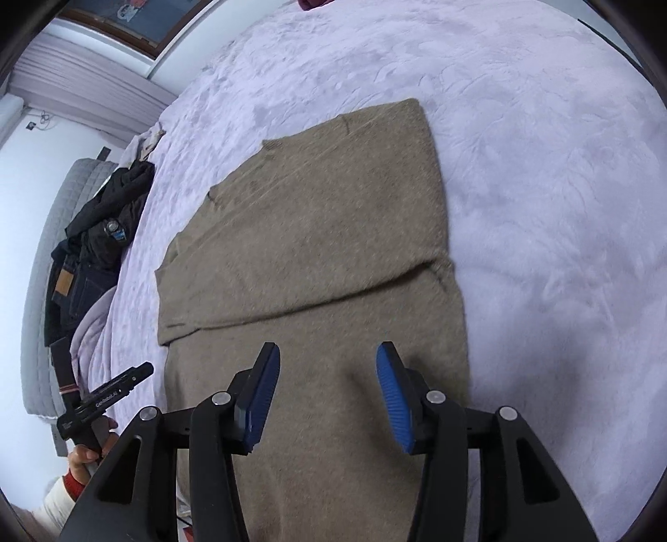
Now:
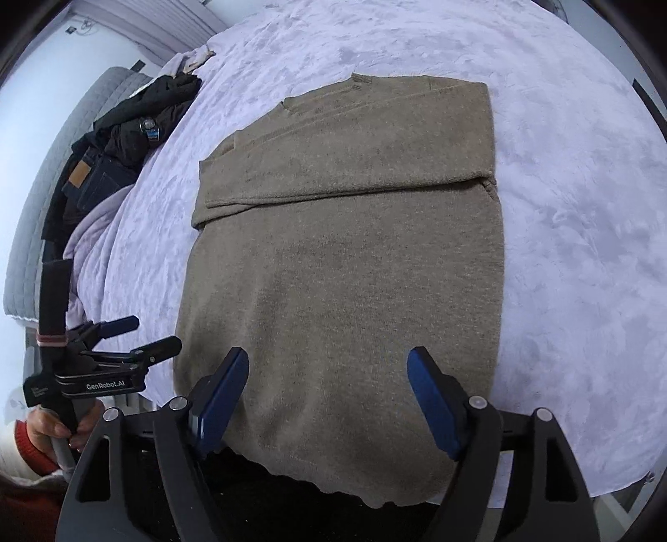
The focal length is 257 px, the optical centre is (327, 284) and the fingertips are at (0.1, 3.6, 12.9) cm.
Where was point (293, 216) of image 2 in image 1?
[229, 344]
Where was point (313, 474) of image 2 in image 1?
out of view
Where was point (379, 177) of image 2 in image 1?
[295, 294]
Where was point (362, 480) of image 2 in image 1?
out of view
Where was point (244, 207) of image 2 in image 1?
[193, 328]
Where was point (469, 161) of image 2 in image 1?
[405, 239]
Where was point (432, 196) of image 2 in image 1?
[363, 305]
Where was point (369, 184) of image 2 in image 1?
[286, 306]
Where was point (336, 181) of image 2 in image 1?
[255, 305]
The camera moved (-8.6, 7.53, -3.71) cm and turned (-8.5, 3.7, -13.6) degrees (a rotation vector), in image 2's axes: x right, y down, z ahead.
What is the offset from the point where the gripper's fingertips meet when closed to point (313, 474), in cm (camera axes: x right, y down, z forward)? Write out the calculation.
Match in image 1: out of view, so can't triangulate
Depth by eye ≈ 20.0 cm
Right of the camera ≈ -1.4 cm
Down from the camera ≈ 18.7 cm
From the fingertips = (right, down, depth) − fingertips = (-1.4, 18.7, 20.0) − (0.1, 3.6, 12.9) = (-1.5, 15.1, 7.1) cm
Between the fingers? no
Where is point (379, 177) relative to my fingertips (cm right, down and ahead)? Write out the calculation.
Match in image 1: (295, 294)
Lens distortion: small
Without the rotation = (295, 294) rotated by (8.5, -3.7, 13.6) degrees = (281, 246)
Disparity in x = 281 − 379 = -98 px
Pixels from centre = 281 − 327 = -46 px
Depth = (focal length × move right − pixels from centre × move ahead) / disparity = (257 × (-8.6) − (-46) × (-3.71)) / (-98) = (-2210.2 − 170.66) / (-98) = -2380.86 / (-98) = 24.3 cm
Right of the camera ≈ 5.3 cm
Down from the camera ≈ -10.9 cm
From the fingertips = (right, down, depth) − fingertips = (5.3, -10.9, 24.3) − (0.1, 3.6, 12.9) = (5.2, -14.5, 11.4) cm
Between the fingers? no
